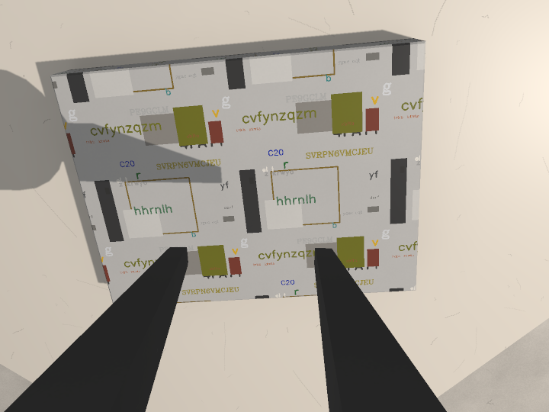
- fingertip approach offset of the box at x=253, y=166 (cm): 6.1
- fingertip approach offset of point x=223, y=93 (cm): 6.2
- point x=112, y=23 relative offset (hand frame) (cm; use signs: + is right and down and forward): -6.7, -7.0, +8.6
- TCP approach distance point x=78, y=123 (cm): 6.3
